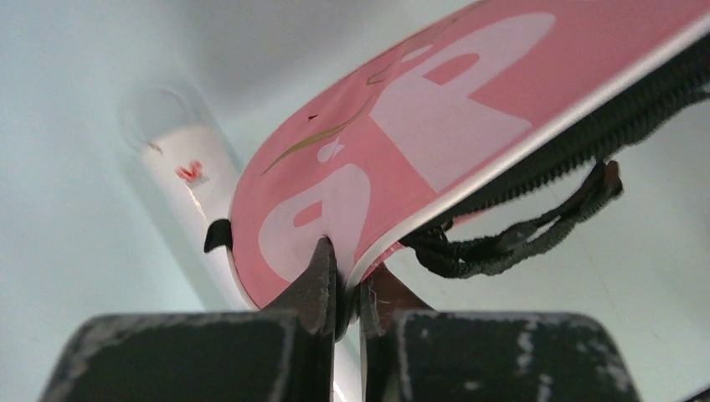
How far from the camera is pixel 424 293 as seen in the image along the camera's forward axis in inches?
14.30

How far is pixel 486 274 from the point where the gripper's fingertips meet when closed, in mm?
253

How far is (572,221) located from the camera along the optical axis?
0.368 metres

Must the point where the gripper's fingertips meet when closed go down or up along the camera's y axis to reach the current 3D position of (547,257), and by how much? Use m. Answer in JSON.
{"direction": "down", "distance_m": 0.040}

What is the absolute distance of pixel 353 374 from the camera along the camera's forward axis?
13.62 inches

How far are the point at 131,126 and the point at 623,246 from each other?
0.514 metres

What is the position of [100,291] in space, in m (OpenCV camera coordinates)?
(-0.251, 0.088, 0.348)

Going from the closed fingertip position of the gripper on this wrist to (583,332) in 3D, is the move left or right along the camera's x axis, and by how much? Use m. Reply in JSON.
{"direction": "right", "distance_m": 0.024}

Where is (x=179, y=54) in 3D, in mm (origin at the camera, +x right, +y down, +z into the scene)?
(-176, -145, 354)

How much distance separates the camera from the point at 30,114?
13.67 inches

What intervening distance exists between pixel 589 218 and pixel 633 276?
3.07 inches

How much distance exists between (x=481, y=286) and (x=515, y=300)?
0.039 meters

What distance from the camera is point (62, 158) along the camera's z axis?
0.348 m

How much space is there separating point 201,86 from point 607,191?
0.428 m

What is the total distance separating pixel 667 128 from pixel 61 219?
62.2 centimetres

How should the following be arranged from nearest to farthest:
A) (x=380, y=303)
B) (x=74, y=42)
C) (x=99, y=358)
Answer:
(x=99, y=358)
(x=380, y=303)
(x=74, y=42)

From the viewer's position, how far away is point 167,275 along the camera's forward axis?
0.352 metres

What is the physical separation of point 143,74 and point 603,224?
1.609ft

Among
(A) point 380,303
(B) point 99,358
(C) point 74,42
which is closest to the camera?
(B) point 99,358

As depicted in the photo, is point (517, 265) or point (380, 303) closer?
point (380, 303)

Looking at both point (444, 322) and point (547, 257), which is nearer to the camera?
point (444, 322)

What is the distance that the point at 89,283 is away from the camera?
348 millimetres

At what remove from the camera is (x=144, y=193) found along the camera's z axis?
13.84 inches

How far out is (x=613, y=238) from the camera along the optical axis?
0.371 metres

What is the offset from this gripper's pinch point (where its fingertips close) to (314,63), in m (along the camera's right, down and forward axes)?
(-0.041, -0.156, 0.209)

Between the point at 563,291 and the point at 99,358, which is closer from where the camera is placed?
the point at 99,358

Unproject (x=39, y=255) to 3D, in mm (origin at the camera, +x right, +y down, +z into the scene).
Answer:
(-309, 53, 346)
